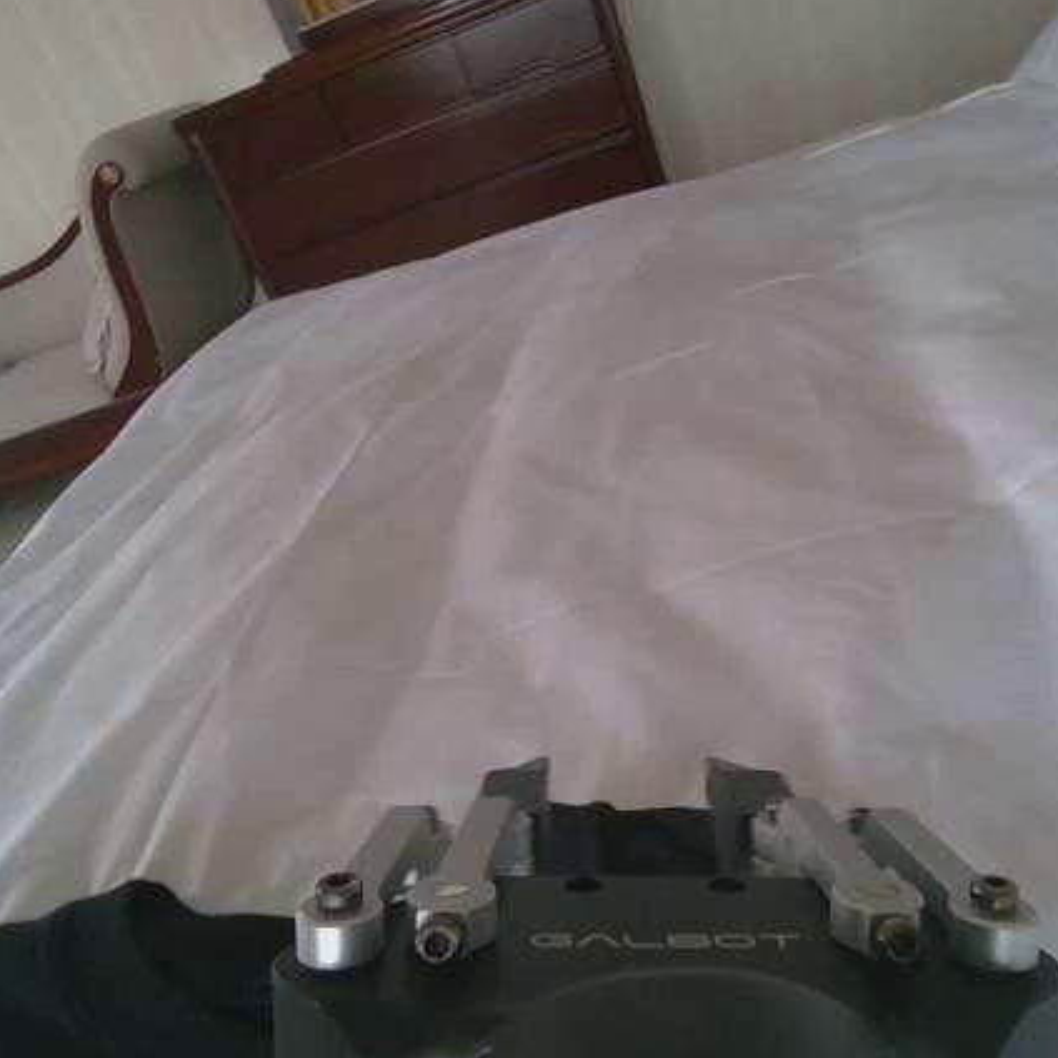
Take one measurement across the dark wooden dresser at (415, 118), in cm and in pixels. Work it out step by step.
True size ≈ 108.8 cm
Endpoints: (216, 181), (626, 52)
Apparent size = √((626 − 216)² + (181 − 52)²) = 430 px
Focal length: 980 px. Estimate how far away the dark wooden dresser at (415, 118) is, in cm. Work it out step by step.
Distance from the camera = focal length × true size / apparent size = 980 × 108.8 / 430 = 248.0 cm
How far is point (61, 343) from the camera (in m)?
3.10
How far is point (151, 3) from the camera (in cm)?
270.5
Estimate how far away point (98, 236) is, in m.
2.35
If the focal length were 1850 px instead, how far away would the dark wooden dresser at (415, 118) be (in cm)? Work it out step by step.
Distance from the camera = focal length × true size / apparent size = 1850 × 108.8 / 430 = 468.1 cm
